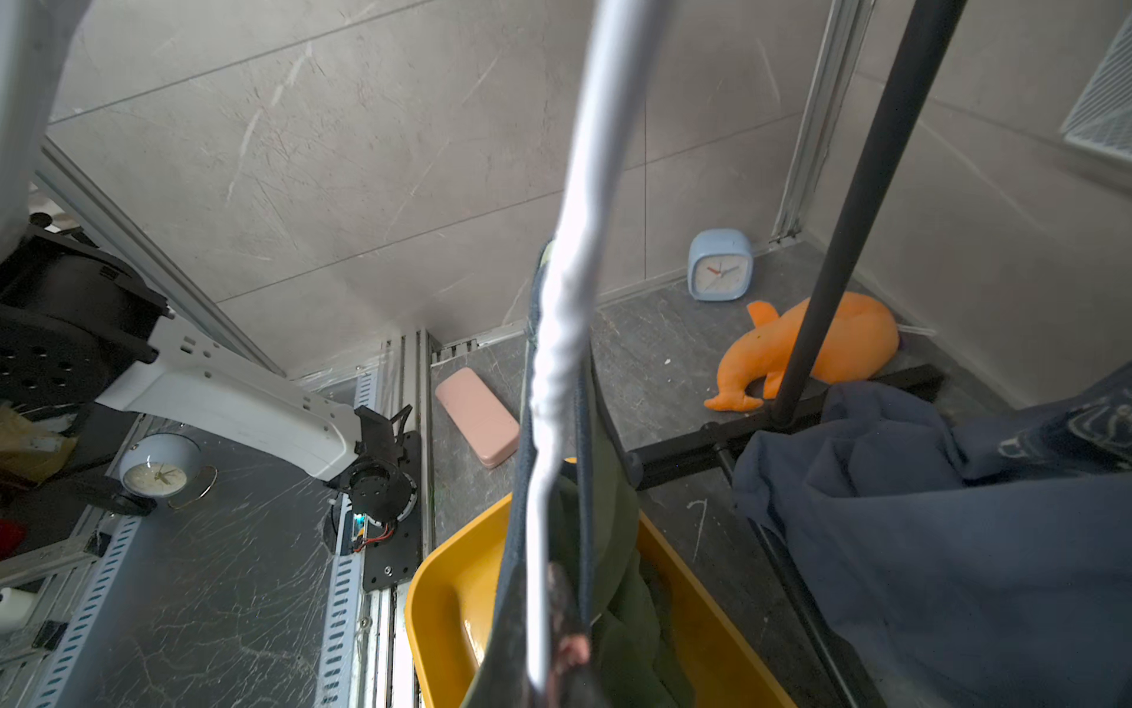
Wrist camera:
- Is it the small clock at (721, 261) or the yellow tray that's closer to the camera? Format: JSON
- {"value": "yellow tray"}
- Grasp planning: width of the small clock at (721, 261)? [centimetres] Format: JSON
- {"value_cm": 9.2}
- how far apart the yellow tray at (450, 606) and the small clock at (721, 261)
[centimetres] Format: JSON
- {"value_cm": 56.2}
- What distance separates the orange plush from the camera? [centimetres] Format: JSON
- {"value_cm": 46.3}
